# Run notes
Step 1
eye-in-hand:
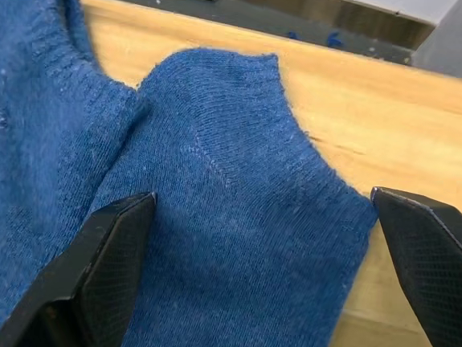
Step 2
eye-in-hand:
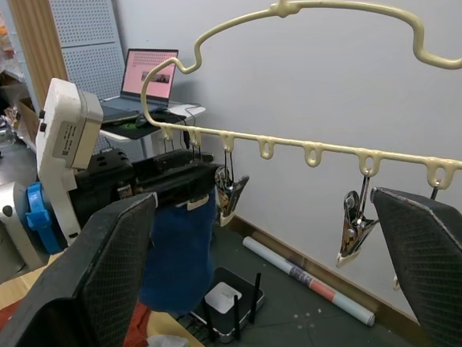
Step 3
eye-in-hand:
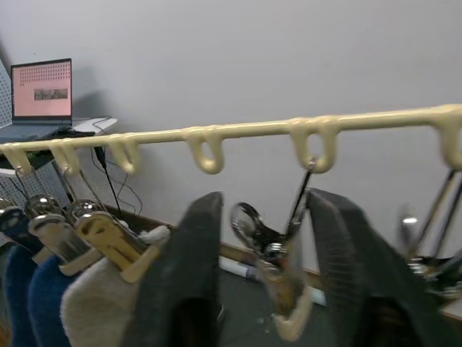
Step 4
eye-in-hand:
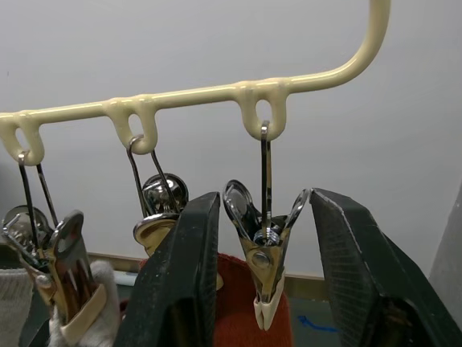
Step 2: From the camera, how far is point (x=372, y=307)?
42.5 inches.
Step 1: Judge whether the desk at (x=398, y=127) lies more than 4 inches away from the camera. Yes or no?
Yes.
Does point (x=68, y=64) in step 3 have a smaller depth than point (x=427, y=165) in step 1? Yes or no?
No.
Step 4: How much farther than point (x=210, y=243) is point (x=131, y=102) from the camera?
2.5 inches.
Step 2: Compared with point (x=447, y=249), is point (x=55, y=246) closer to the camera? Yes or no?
No.
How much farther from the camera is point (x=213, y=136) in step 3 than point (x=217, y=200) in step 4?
1.1 inches.
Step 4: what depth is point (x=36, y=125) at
6.1 inches.
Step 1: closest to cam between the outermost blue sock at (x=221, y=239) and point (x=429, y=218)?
Point (x=429, y=218).
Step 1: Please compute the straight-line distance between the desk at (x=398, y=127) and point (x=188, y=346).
4.3 inches.
